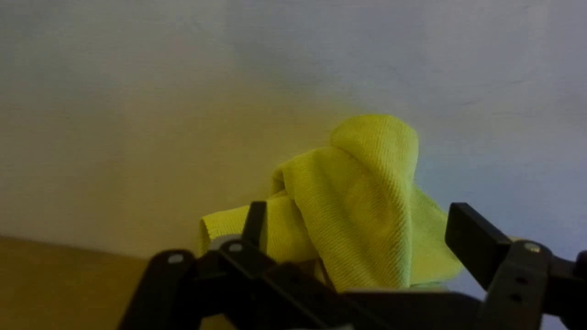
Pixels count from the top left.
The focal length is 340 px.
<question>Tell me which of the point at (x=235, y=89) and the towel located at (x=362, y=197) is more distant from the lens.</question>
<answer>the point at (x=235, y=89)</answer>
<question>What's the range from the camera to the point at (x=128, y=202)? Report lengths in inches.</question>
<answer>11.3 in</answer>
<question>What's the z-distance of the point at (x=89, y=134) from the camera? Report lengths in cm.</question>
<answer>27.7 cm</answer>
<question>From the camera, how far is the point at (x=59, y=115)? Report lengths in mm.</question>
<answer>275 mm</answer>
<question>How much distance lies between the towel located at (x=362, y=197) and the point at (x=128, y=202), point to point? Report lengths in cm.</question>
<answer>20.0 cm</answer>
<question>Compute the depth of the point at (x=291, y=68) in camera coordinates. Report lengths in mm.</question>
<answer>261 mm</answer>
